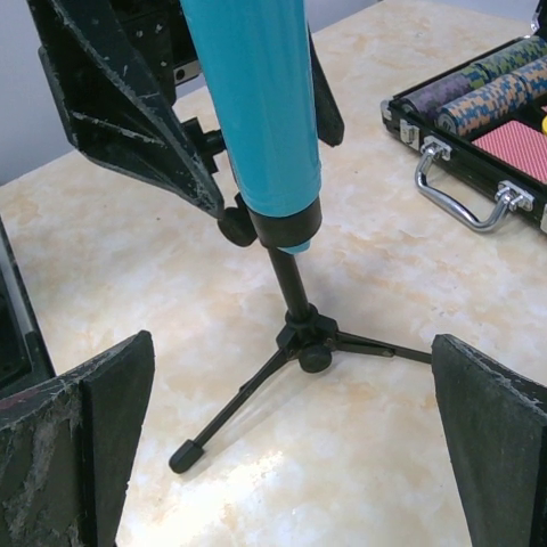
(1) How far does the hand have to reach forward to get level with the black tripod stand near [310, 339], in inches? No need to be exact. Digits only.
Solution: 4
